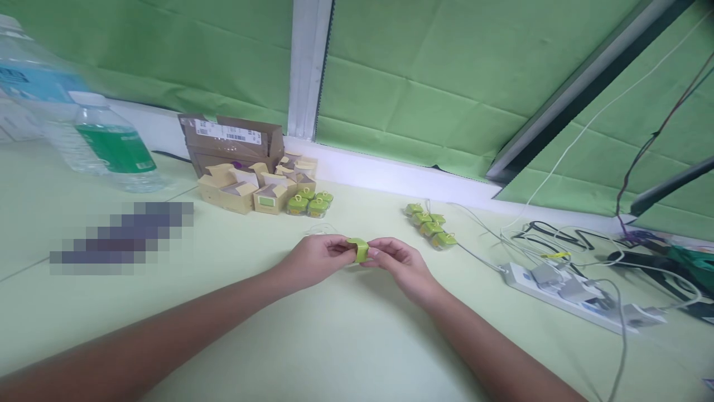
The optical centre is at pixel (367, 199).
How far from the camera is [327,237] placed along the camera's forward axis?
0.874 ft

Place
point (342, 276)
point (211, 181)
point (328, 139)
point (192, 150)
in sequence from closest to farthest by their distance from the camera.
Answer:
point (342, 276) < point (211, 181) < point (192, 150) < point (328, 139)

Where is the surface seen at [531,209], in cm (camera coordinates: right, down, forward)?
(69.4, 5.6, 75.5)

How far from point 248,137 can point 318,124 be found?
0.889ft

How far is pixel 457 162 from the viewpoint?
2.347 feet

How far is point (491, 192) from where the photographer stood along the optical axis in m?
0.726

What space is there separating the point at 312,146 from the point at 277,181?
29.7cm

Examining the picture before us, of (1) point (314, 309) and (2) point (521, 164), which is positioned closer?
(1) point (314, 309)

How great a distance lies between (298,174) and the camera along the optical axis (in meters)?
0.487

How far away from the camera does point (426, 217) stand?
1.680 feet

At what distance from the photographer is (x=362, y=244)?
278 mm

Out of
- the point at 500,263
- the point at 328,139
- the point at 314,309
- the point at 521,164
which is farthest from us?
the point at 521,164

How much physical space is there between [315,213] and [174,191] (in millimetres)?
340

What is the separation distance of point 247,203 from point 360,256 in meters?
0.297

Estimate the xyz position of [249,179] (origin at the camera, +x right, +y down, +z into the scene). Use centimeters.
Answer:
(-25.2, -5.7, 38.5)

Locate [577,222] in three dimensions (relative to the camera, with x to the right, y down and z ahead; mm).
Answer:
(942, 142, 799)

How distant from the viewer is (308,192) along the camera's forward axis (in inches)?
18.43

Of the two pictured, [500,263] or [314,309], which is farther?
[500,263]

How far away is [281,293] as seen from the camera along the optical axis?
209 mm

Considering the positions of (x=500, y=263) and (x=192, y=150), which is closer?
(x=192, y=150)

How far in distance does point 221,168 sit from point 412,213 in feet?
1.623

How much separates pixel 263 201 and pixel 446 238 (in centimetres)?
44.1

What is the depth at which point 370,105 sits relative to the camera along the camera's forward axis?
0.556 m
